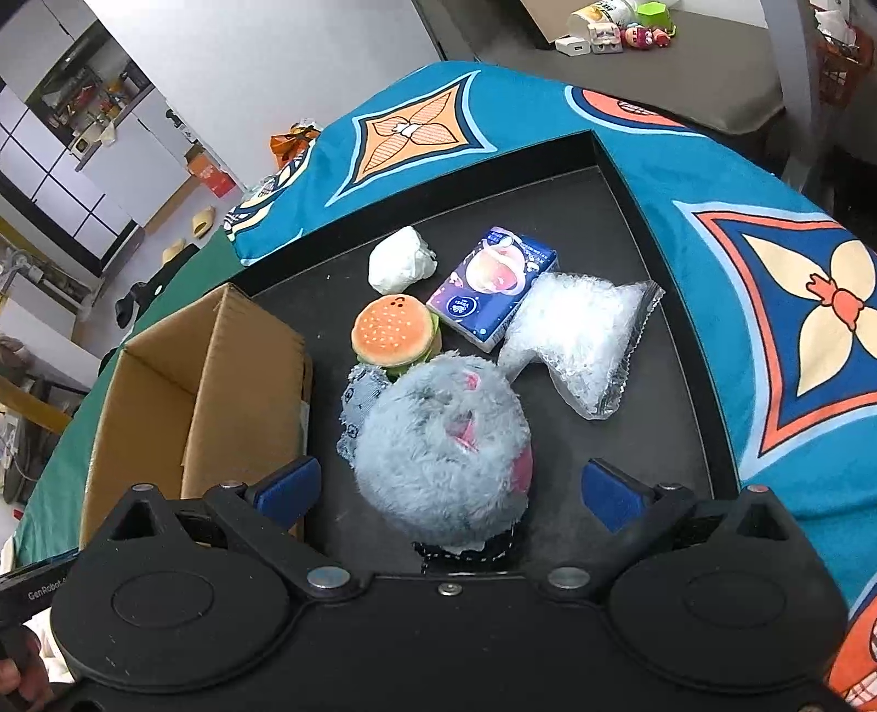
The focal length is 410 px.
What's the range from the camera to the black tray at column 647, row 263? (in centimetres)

The black tray at column 647, row 263 sits about 22.0 cm away.

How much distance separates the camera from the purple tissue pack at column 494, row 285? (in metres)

About 0.236 m from the camera.

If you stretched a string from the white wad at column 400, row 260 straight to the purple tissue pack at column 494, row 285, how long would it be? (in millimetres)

Looks like 73 mm.

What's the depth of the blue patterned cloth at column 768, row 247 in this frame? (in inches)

Around 7.5 in.

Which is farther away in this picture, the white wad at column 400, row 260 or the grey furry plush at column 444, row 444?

The white wad, I'd say.

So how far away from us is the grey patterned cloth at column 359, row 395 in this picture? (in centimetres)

23.8 cm or so.

